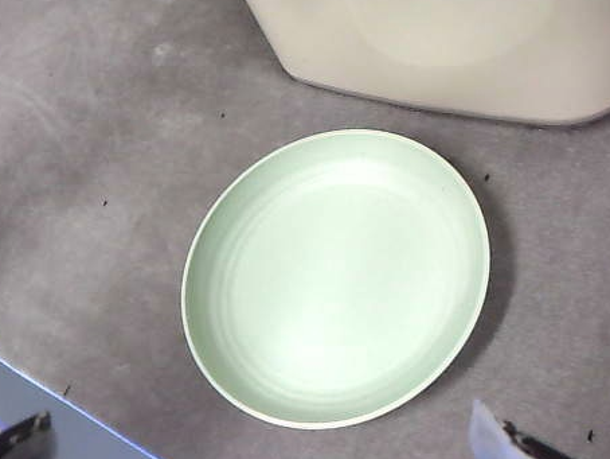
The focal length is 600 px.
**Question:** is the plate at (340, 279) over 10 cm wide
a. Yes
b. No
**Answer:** a

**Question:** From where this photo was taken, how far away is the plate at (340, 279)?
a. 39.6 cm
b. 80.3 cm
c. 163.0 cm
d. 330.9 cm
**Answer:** a

